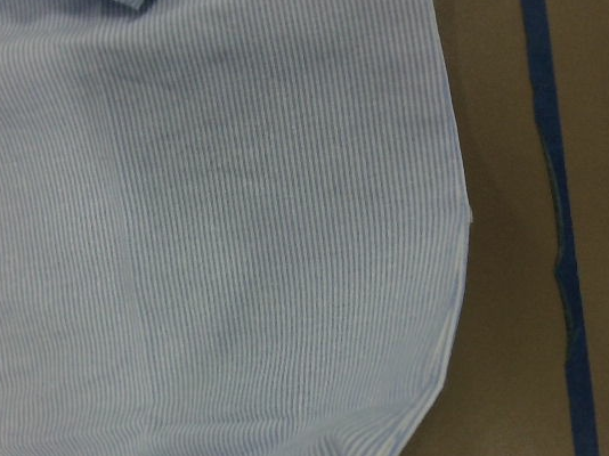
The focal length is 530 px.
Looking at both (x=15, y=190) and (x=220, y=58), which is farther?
(x=15, y=190)

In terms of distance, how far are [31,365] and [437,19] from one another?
0.801 ft

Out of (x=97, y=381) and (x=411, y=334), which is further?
(x=97, y=381)

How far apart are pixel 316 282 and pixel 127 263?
0.288ft

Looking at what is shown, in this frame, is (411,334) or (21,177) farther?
(21,177)

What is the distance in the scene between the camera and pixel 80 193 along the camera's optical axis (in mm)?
243

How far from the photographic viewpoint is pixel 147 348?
0.789ft

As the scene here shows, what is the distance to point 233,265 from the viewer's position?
0.23 meters

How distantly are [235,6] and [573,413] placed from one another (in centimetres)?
22.4

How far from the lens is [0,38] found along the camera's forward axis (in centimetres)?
24.4

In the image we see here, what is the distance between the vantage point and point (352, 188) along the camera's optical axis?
8.95 inches

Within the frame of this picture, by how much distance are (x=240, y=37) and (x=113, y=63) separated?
2.25 inches

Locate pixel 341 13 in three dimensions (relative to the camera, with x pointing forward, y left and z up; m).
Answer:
(0.222, -0.015, 0.089)

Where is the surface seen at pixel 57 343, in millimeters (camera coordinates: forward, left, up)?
(247, 117, -55)

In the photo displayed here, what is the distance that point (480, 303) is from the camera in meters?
0.23

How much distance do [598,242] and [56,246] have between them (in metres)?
0.24

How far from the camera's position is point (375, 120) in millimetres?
227

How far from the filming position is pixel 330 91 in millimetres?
227

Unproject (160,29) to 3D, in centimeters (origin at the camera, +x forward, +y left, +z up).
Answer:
(22.7, 6.2, 8.5)

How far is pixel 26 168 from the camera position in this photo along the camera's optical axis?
24.7cm

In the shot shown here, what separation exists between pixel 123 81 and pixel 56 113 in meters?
0.04
